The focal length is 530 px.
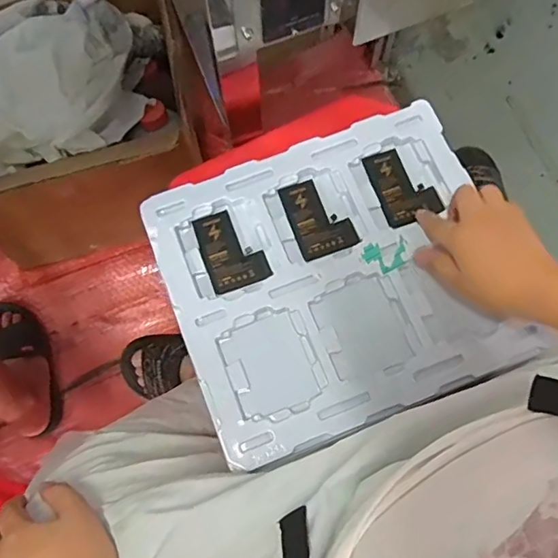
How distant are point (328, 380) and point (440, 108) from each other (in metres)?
0.909

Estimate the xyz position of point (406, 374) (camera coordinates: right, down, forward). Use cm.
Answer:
(11.6, 8.7, 48.4)

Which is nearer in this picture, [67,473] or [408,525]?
[408,525]

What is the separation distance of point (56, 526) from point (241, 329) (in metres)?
0.214

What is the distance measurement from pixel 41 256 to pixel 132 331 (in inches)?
8.12

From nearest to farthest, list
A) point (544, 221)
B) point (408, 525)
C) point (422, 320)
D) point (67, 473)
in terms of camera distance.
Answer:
point (408, 525)
point (67, 473)
point (422, 320)
point (544, 221)

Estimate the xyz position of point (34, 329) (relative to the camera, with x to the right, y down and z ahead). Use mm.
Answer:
(-456, 94, 992)

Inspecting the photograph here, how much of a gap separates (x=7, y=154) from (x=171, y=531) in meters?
0.617

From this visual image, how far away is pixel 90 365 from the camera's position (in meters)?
0.982

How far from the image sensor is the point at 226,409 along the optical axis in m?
0.474

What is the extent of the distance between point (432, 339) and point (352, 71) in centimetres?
79.2

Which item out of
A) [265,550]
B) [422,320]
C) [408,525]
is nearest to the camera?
[408,525]

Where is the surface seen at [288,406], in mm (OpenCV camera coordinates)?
(9, 114, 478)

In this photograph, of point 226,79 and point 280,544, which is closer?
point 280,544

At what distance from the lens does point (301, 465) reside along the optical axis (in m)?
0.431

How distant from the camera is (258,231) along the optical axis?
52.7 centimetres

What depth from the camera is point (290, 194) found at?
0.539m

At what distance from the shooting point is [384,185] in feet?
1.773

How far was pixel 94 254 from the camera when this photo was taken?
988mm

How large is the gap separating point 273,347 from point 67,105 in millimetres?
493

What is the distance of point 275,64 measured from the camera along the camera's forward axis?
3.521 ft

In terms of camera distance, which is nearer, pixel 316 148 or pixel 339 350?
pixel 339 350

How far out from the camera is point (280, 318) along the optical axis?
1.637 feet
